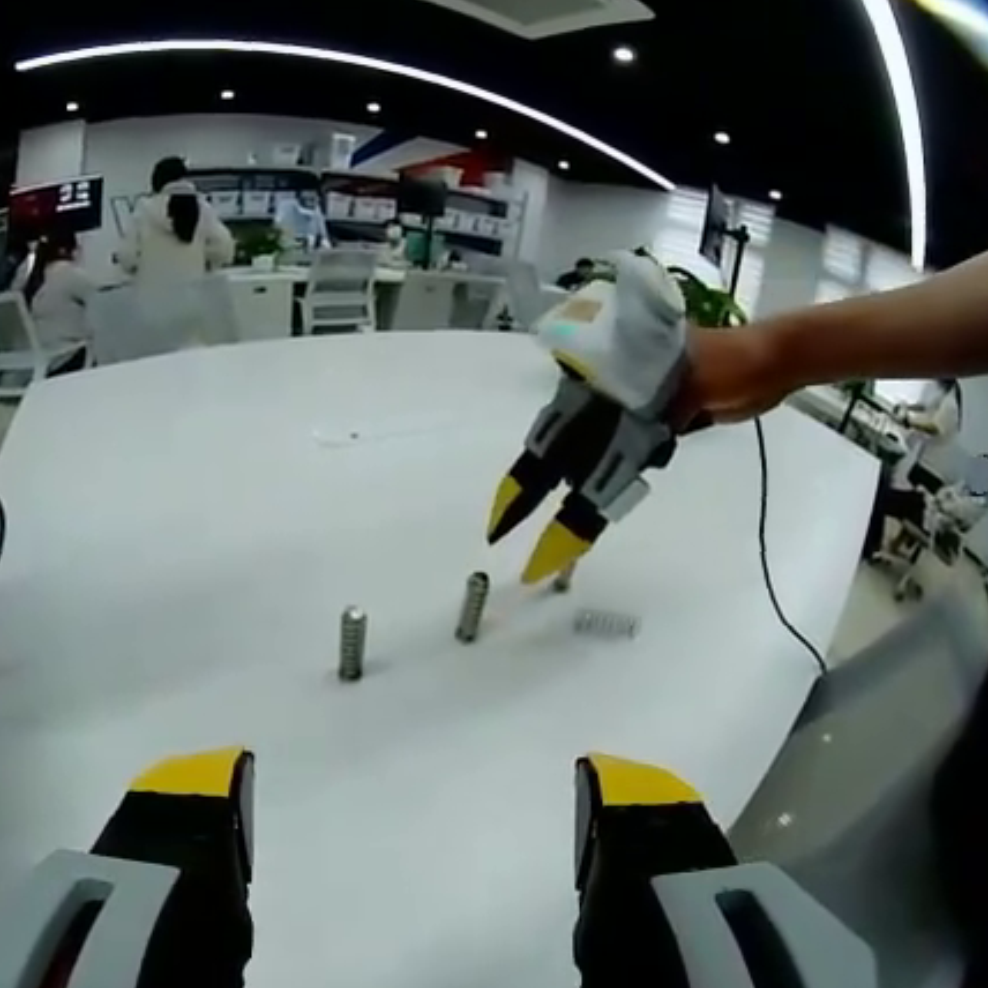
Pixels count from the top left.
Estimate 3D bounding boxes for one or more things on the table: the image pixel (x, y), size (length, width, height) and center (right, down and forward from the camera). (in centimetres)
1. metal spring: [354, 622], [1.5, 0.9, 5.8], [-8.6, 9.7, 28.0] cm

